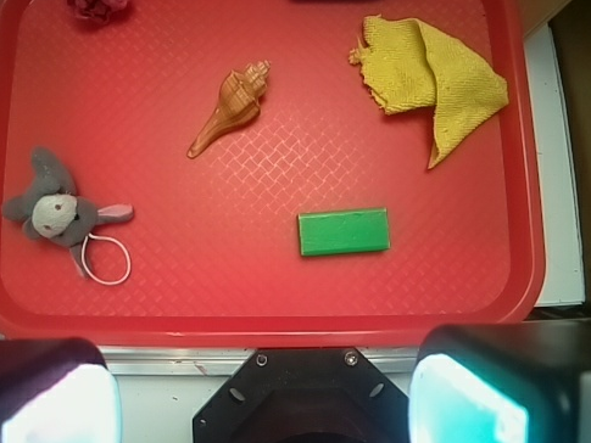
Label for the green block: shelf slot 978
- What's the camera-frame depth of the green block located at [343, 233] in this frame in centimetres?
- 28.2 cm.
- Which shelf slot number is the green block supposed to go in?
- The green block should go in shelf slot 978.
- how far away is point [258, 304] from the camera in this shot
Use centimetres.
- 28.3 cm.
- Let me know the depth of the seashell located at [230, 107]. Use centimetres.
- 27.5 cm.
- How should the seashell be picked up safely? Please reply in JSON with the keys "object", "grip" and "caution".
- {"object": "seashell", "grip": "hold gently around the thicker middle part", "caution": "avoid squeezing hard or dropping it, as the narrow end could chip"}
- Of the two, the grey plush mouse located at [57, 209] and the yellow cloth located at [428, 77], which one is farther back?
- The yellow cloth.
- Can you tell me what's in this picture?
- A robot gripper's view of a red tray holding a spiral seashell, a green block, a yellow cloth, a grey plush mouse and a few items partly cut off at the top.
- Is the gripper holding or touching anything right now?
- No, the gripper's fingers are apart with nothing held between them.
